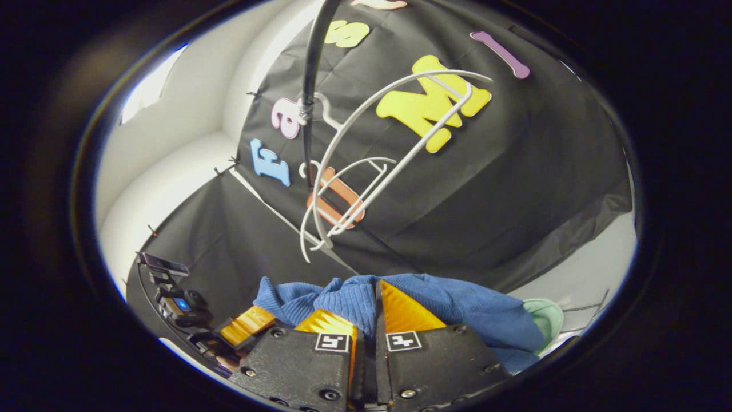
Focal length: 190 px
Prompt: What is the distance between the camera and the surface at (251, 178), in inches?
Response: 41.7 in

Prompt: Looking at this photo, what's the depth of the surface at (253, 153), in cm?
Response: 92.2 cm

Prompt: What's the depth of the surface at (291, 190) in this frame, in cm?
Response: 98.4 cm

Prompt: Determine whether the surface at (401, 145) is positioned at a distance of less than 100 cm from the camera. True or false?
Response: True

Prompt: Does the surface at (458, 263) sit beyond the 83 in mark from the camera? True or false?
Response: False

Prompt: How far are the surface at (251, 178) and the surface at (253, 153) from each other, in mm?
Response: 225 mm

